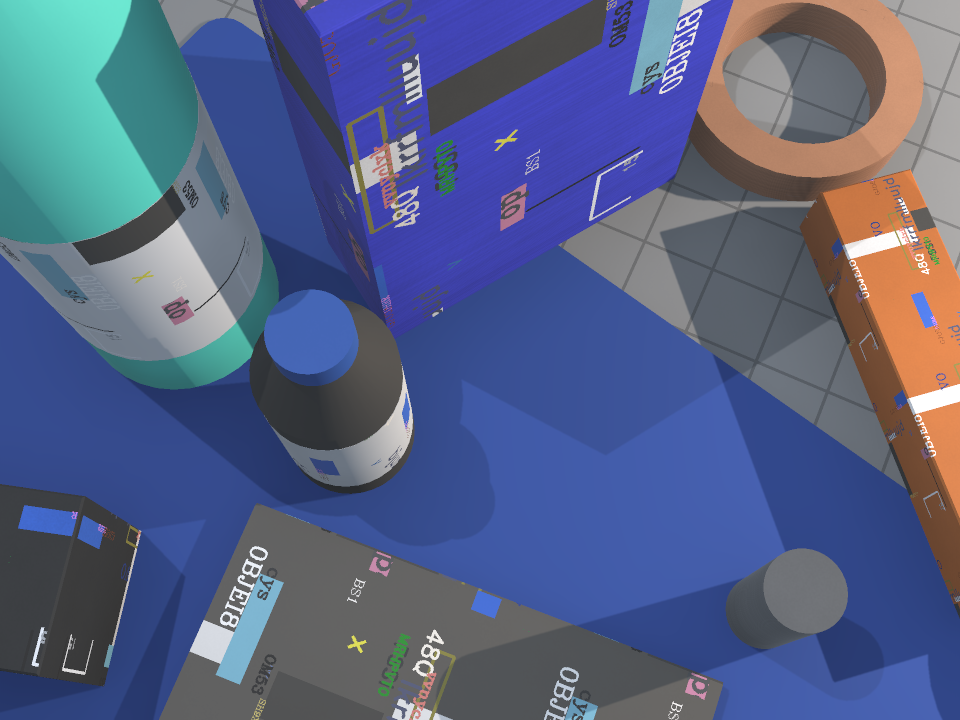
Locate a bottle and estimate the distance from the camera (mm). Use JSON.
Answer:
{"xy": [333, 391], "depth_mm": 393}

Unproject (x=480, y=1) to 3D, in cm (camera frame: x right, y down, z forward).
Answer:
(0.0, -10.0, 32.0)

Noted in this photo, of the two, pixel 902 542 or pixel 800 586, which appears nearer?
pixel 800 586

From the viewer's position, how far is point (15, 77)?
28.5 centimetres

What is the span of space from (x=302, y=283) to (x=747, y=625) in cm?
24.4

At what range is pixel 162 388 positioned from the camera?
507 millimetres

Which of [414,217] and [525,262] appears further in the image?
[525,262]

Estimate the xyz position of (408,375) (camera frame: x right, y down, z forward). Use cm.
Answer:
(-3.2, 0.7, 50.9)

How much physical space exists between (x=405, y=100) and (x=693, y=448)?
0.225m

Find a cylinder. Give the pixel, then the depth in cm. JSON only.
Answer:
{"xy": [787, 599], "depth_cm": 41.0}

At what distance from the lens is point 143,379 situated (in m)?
0.499

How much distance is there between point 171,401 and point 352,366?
147mm

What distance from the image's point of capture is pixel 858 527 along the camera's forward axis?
48.6 cm

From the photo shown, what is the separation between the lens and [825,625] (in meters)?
0.407

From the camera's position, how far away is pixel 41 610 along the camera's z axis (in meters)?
0.404

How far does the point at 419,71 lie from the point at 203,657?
10.15 inches

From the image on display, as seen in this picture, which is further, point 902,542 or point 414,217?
point 902,542

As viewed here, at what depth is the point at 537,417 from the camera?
50.3 centimetres

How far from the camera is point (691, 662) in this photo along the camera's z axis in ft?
1.539
